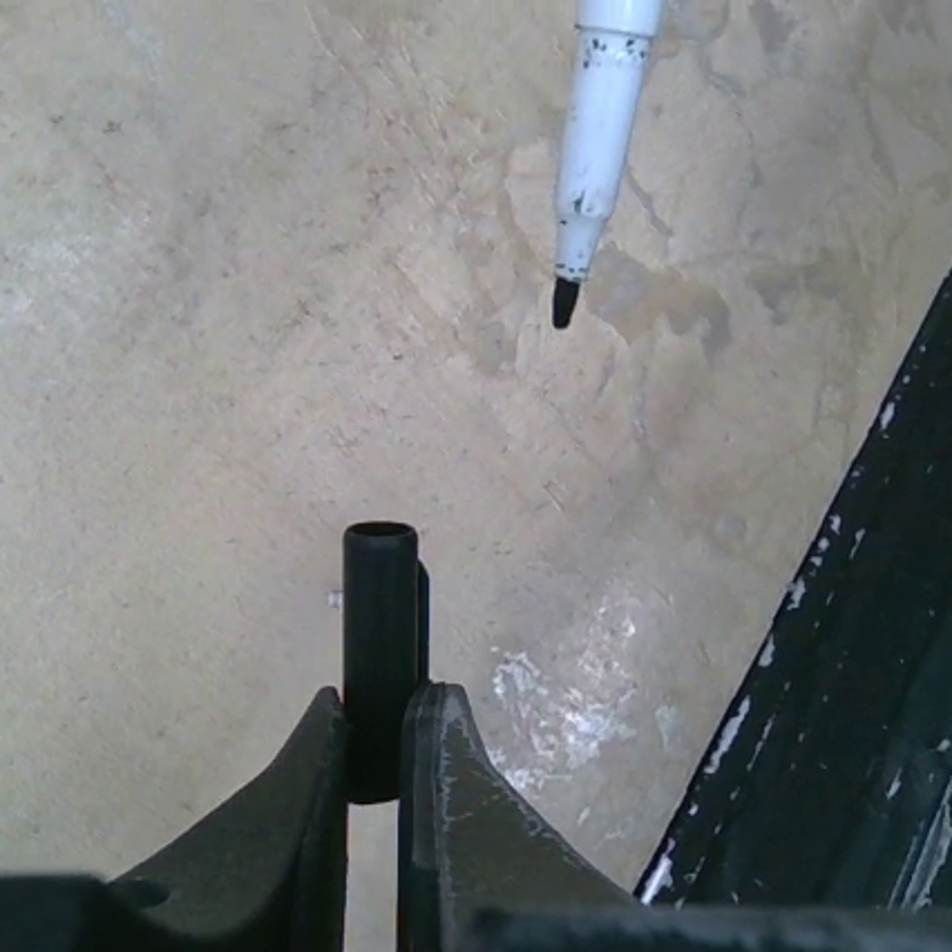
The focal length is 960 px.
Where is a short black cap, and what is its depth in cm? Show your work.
Pixel: (381, 626)
Edges: (385, 521), (385, 801)
Apparent size = 801 − 521 = 280 px
Actual size ≈ 3.9 cm
Depth = focal length × actual size / apparent size = 960 × 3.9 / 280 = 13.4 cm
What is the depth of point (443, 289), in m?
0.256
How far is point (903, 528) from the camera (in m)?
0.277
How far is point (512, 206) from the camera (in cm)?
27.0
